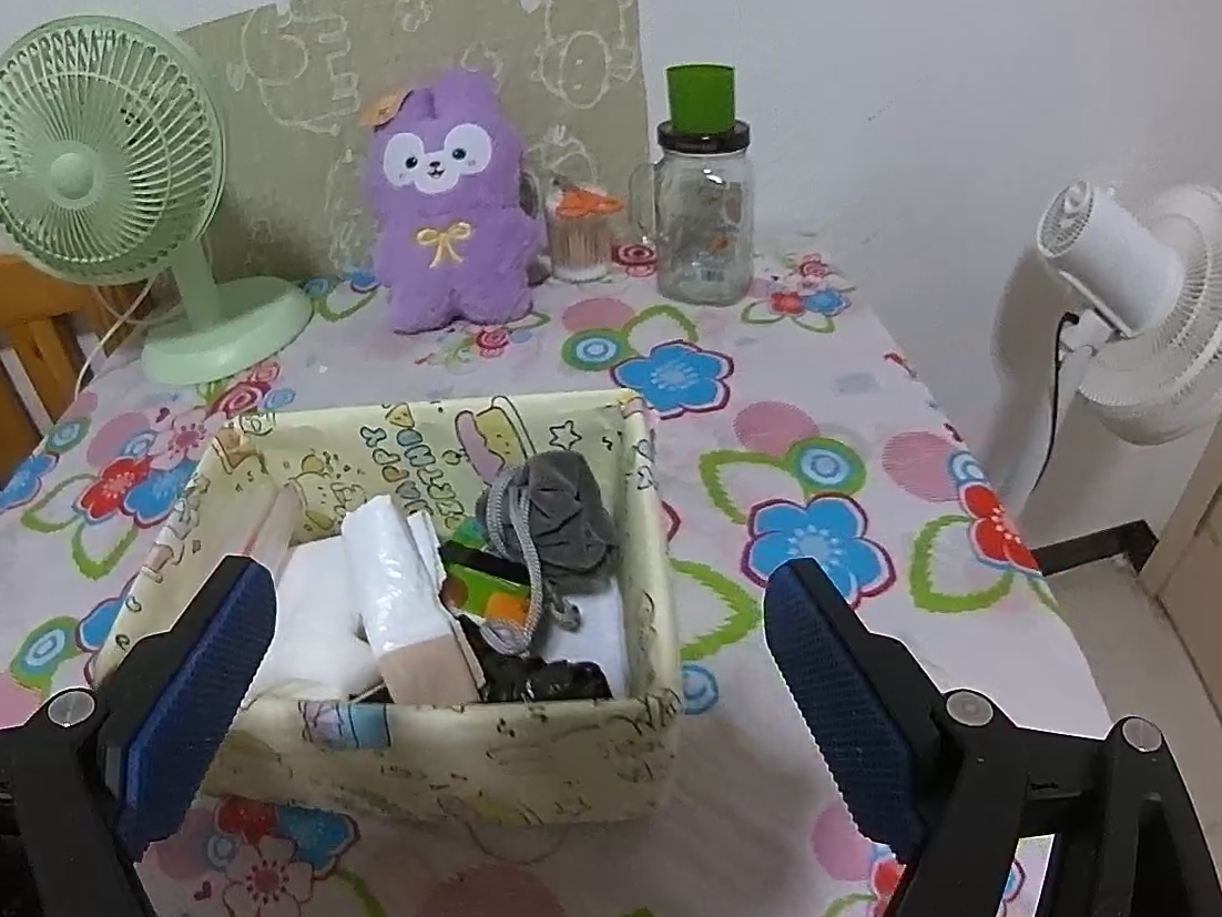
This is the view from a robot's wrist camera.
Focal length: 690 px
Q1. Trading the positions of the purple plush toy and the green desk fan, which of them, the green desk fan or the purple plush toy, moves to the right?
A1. The green desk fan

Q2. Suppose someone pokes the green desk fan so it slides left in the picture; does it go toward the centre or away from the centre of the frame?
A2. Away from the centre

